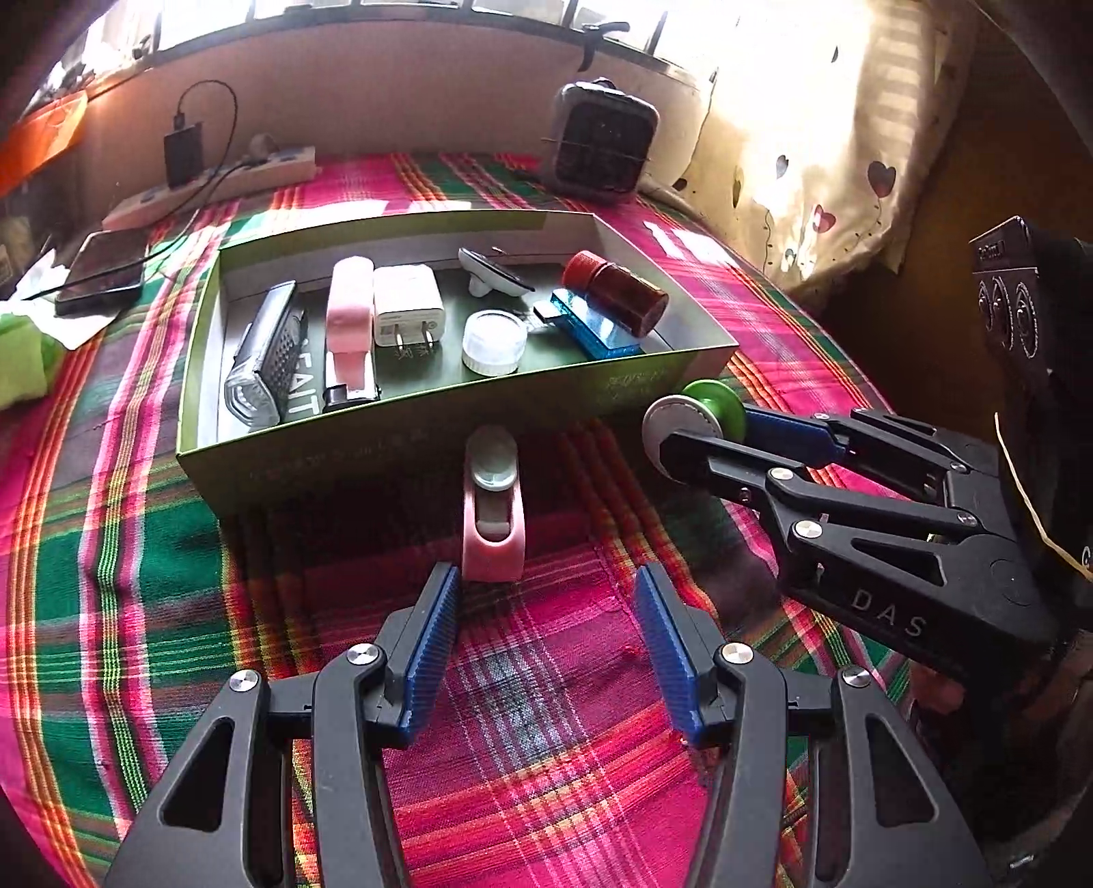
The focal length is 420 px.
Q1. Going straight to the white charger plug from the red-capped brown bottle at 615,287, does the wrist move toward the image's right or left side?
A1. Left

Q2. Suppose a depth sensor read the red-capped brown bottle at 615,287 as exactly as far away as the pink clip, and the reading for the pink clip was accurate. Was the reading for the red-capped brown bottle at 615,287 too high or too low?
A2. Too low

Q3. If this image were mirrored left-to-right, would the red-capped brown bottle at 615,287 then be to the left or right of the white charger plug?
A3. Left

